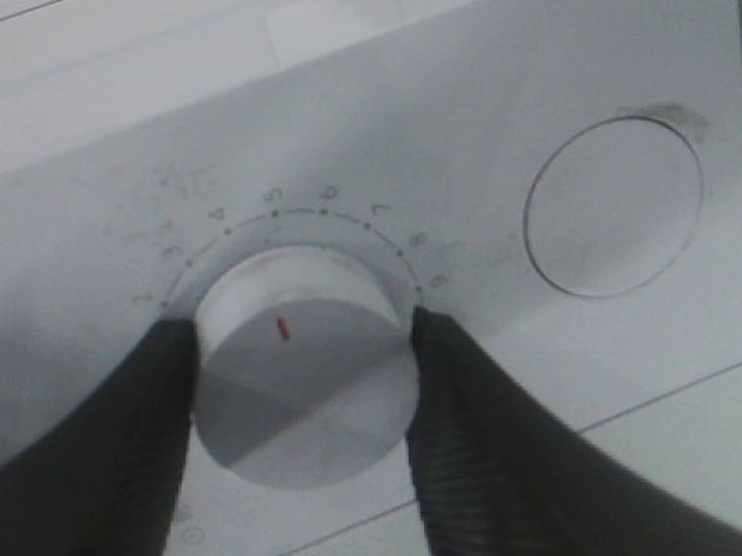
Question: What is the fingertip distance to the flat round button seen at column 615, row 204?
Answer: Estimated at 2.6 inches.

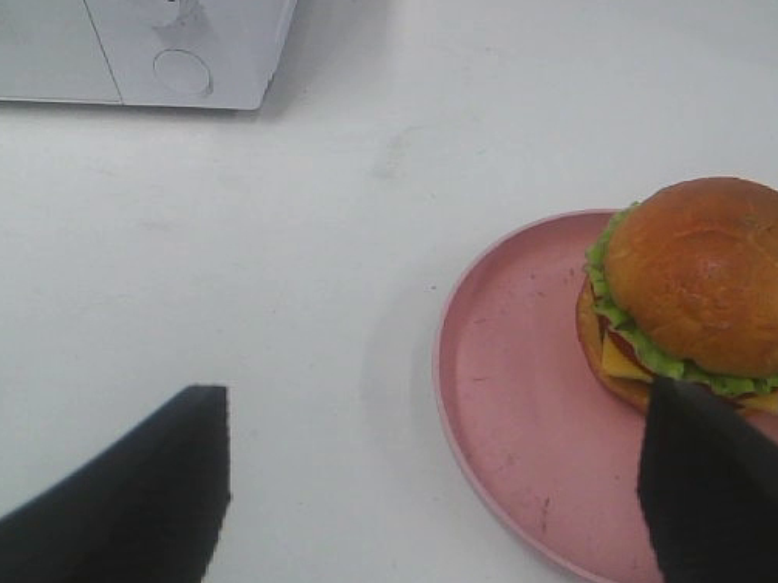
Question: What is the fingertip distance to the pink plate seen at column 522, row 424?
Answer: Estimated at 10.6 inches.

